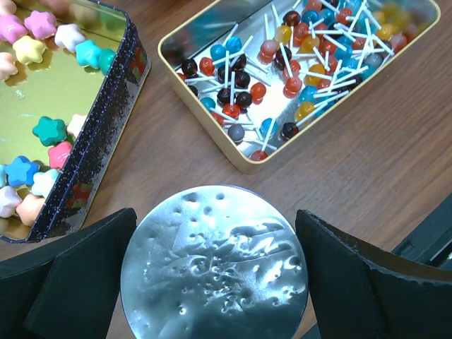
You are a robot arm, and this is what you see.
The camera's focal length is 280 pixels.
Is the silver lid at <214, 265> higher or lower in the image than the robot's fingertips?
lower

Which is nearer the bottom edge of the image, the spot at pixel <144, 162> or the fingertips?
the fingertips

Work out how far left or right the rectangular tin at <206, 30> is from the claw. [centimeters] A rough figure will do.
left 1 centimeter

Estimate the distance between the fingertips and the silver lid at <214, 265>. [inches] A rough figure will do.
1 inch

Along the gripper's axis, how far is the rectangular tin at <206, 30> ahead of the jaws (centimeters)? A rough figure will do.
15 centimeters

